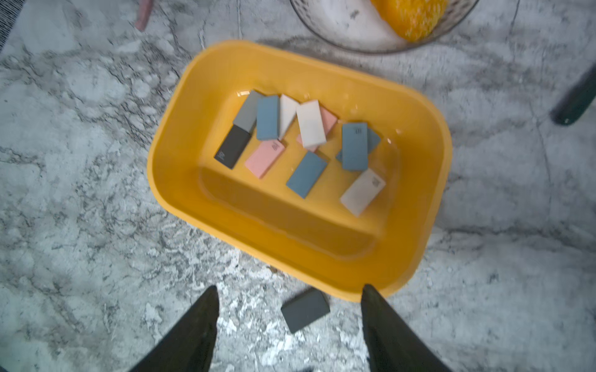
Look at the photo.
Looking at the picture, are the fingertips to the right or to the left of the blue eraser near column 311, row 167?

Left.

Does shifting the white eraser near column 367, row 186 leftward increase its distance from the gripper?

No.

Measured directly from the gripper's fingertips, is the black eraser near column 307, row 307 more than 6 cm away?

Yes.

